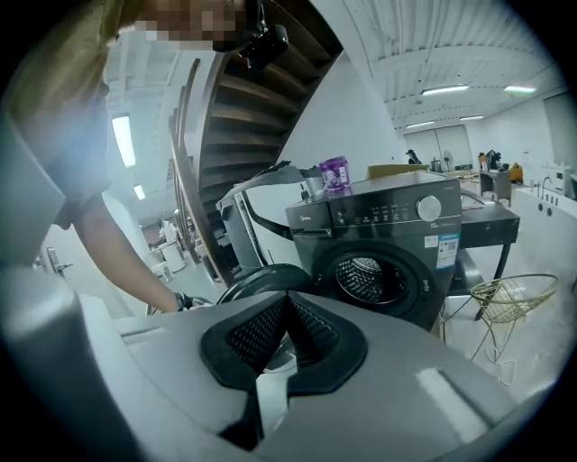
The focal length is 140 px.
At which pixel can you see a purple tub, and how far away, in centimeters?
=> 333,173, 70.3 cm
Along the camera's depth axis, how much farther is the spot at pixel 290,135 than the spot at pixel 342,138?
=> roughly 31.0 cm
I'd like the distance from the camera to the spot at pixel 277,207.
=> roughly 80.5 cm
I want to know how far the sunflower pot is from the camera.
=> not in frame
